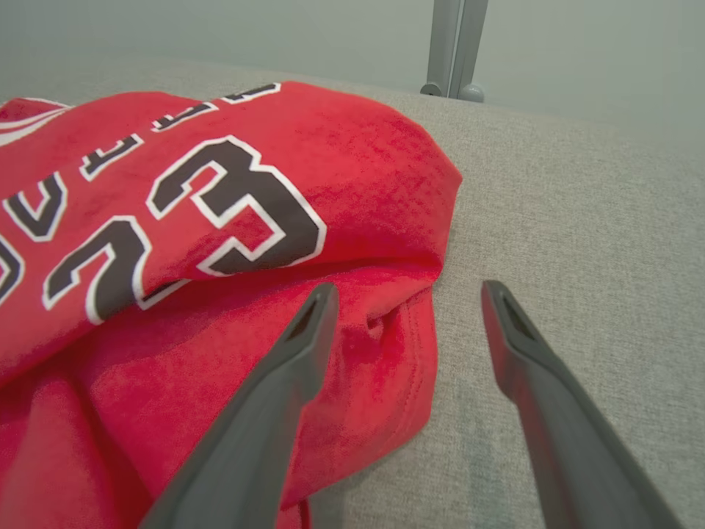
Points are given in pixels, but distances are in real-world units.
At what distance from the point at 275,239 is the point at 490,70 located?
549 mm

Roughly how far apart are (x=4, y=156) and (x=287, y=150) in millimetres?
165

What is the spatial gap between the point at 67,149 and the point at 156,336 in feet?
0.402

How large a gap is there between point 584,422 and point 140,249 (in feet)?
0.463

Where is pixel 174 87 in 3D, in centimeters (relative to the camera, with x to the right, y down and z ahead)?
(-14.8, -14.8, 31.7)

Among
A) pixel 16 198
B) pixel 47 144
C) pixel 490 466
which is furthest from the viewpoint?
pixel 47 144

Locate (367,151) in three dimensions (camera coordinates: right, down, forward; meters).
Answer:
(0.006, -0.045, 0.144)

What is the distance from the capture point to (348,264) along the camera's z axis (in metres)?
0.157

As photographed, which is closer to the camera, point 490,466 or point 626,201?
point 490,466

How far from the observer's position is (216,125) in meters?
0.156

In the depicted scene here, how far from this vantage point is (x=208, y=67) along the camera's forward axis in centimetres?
35.2

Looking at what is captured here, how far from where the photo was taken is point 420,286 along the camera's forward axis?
0.551 ft

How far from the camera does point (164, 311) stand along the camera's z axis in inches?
5.87

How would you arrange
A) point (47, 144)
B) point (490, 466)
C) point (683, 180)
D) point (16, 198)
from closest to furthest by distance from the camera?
point (490, 466) → point (16, 198) → point (47, 144) → point (683, 180)

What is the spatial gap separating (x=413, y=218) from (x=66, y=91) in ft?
1.092

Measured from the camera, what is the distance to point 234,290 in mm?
150

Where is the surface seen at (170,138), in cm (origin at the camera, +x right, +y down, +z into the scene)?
(-7.5, -5.2, 15.9)

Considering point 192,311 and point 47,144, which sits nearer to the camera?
point 192,311

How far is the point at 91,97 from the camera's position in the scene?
12.20 inches

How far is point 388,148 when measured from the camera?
14.7cm

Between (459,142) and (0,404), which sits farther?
(459,142)

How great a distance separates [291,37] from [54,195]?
0.553m

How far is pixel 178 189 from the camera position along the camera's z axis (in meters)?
0.144
